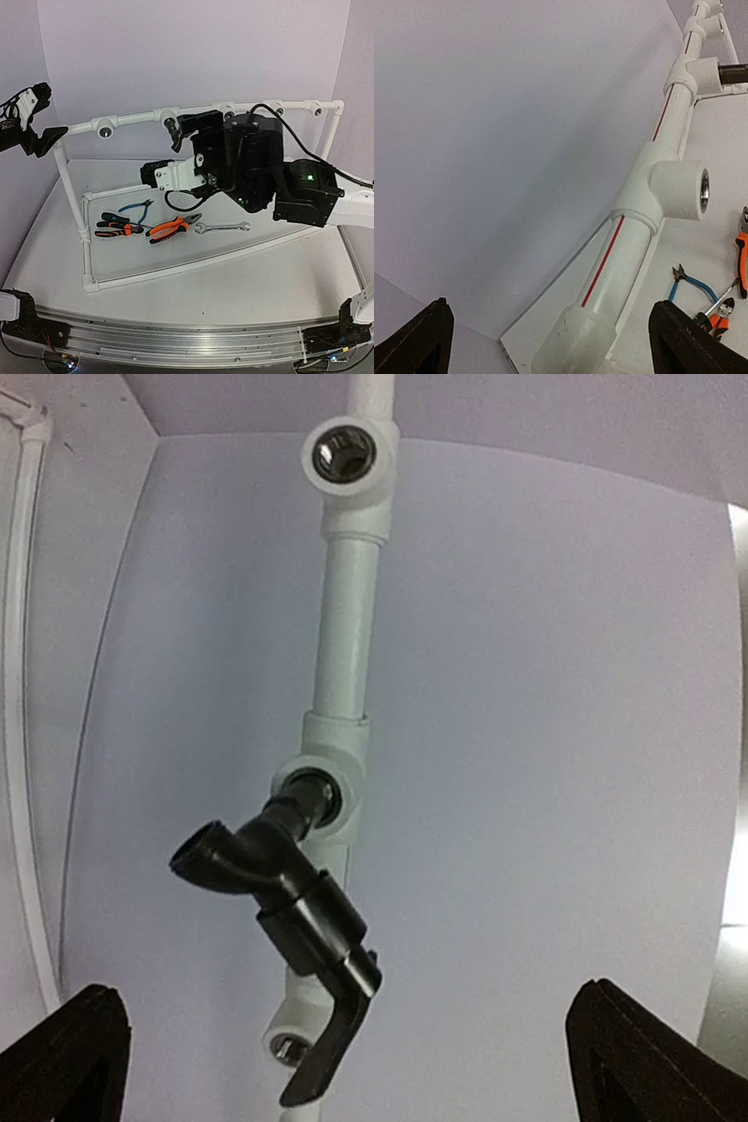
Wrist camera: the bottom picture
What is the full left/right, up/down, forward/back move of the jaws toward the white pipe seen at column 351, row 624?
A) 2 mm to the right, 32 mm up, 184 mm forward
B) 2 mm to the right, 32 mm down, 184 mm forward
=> A) 2 mm to the right, 32 mm up, 184 mm forward
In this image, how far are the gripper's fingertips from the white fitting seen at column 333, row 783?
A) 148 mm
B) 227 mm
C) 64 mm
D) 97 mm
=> A) 148 mm
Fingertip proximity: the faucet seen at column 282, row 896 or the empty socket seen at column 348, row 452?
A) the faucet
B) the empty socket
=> A) the faucet
